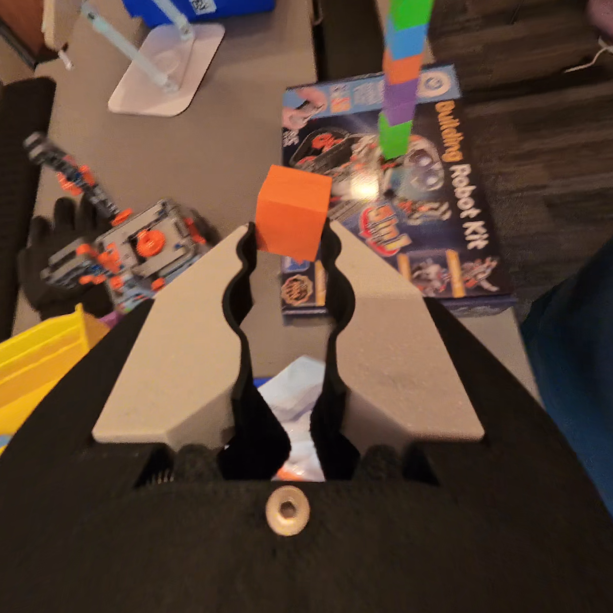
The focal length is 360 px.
Quick check: how far is the spot at pixel x=439, y=365 from the spot at pixel x=470, y=389? [inches] Return JSON.
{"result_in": 0.3}
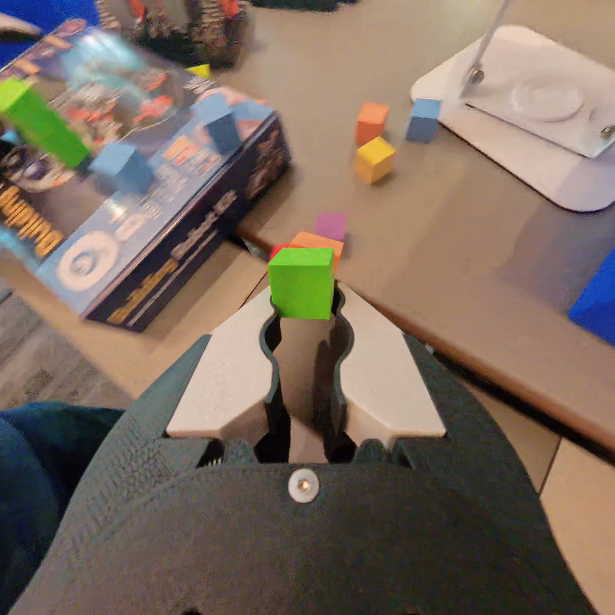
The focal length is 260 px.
Quick check: how far is the spot at pixel x=583, y=139 from the spot at pixel x=337, y=398? [inches] Return JSON.
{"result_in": 13.9}
